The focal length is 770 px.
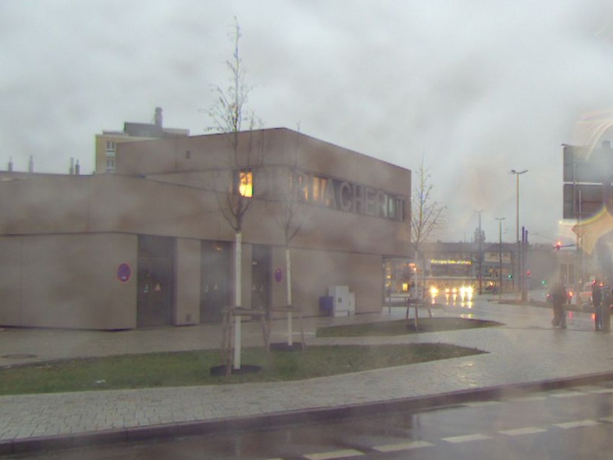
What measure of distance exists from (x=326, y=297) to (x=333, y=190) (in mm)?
5021

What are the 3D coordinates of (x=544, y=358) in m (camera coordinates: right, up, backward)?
(4.26, -2.20, -13.29)

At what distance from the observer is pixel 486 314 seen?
96.9 feet

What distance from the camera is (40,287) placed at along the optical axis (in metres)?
25.2

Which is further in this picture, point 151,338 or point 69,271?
point 69,271

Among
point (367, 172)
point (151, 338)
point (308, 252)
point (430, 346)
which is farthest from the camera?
point (367, 172)

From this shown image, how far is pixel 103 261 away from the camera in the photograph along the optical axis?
23.9 meters

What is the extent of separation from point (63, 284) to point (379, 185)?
1911cm

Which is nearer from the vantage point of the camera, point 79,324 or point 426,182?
point 79,324

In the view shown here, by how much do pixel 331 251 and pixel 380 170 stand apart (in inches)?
259

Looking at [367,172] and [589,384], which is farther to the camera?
[367,172]

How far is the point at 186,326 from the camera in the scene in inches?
932

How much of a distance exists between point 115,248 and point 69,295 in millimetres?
2080

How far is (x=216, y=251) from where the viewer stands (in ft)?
93.4

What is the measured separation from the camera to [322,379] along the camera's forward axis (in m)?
10.8

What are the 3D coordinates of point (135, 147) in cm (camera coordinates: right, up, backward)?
(-750, 348, -3572)

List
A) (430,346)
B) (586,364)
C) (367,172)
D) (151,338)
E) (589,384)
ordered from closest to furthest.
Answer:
(589,384), (586,364), (430,346), (151,338), (367,172)

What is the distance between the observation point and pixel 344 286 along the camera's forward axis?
3498 centimetres

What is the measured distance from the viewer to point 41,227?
25.3m

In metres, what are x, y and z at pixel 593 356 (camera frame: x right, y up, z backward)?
(5.18, -2.19, -13.29)

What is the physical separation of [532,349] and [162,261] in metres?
14.2

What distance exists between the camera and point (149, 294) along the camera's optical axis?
2573 centimetres

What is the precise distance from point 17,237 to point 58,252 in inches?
71.3
